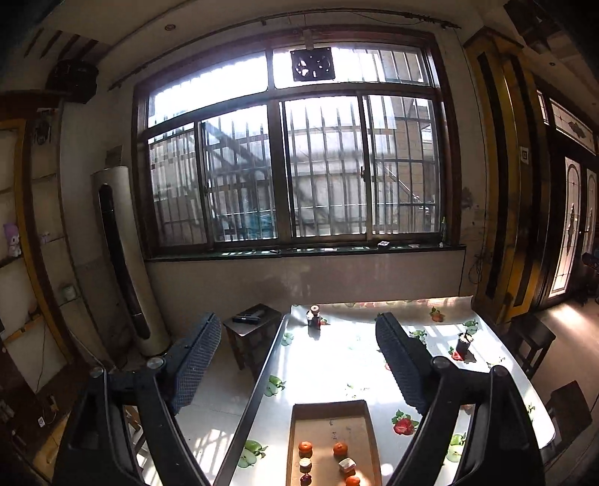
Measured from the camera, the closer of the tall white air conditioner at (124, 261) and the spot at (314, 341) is the spot at (314, 341).
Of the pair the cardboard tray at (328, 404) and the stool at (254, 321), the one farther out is the stool.
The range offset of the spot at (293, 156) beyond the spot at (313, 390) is 0.94 m.
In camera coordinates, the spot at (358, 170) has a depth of 1.51 m.
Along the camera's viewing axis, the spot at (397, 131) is 1.41 m out.
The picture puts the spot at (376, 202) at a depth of 1.55 m.
